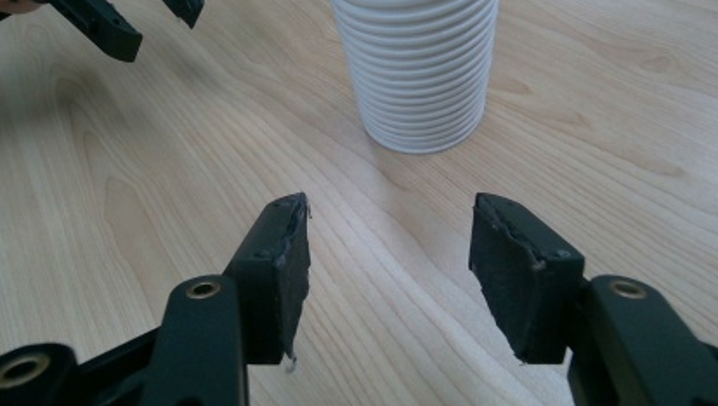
### distance from camera to pixel (692, 193), in cm?
around 16.7 cm

### What's the camera depth reading for pixel (691, 49), in cm?
around 20.8 cm

### depth from camera for pixel (398, 59)
Use cm.
around 15.6 cm

